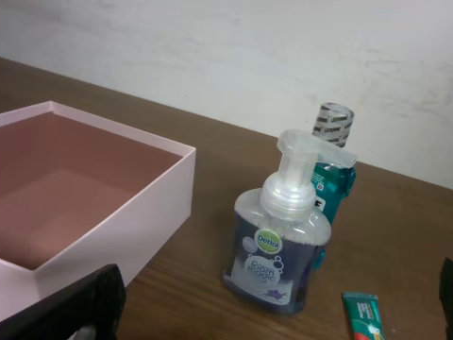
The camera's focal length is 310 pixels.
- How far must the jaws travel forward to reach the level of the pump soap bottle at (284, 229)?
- 4.9 in
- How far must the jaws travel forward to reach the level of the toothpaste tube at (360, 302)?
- 5.8 in
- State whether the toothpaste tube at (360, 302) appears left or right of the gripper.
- right
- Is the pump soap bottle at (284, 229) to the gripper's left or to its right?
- right
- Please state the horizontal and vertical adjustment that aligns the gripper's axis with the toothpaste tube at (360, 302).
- 3.4 in to the right, 6.8 in down
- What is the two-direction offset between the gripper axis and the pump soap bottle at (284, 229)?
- 0.4 in to the right, 2.7 in down
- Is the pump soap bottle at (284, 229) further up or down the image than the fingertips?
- up
